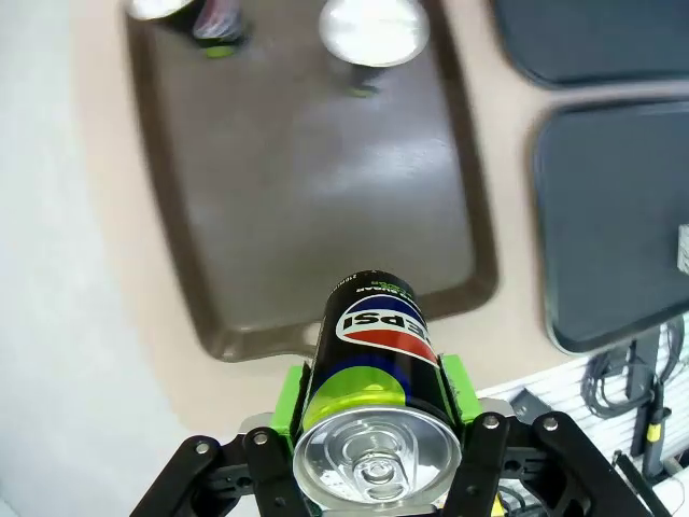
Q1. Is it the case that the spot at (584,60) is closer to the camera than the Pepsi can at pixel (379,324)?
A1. No.

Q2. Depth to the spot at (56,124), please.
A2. 0.313 metres.

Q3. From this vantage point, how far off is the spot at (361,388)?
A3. 0.103 metres.

